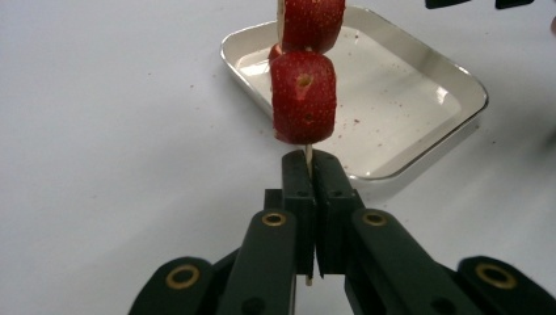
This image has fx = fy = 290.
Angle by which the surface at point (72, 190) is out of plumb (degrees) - 90°
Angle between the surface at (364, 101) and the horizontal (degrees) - 0°
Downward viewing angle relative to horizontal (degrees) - 53°
